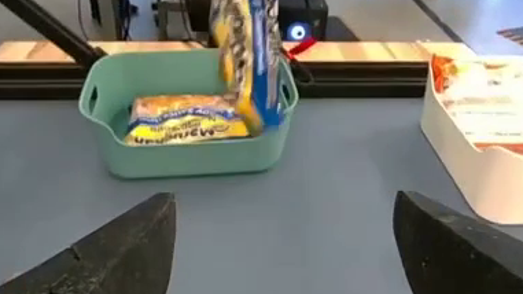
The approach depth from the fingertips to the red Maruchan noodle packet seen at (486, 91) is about 36.4 centimetres.
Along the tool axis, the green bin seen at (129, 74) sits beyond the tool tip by 39.7 centimetres.
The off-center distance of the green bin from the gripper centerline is 14.9 centimetres left.
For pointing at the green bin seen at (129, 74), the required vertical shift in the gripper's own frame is down.
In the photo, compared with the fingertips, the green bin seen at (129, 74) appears higher.
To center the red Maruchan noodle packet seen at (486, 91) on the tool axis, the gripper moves 23.7 centimetres right and 6.3 centimetres down.
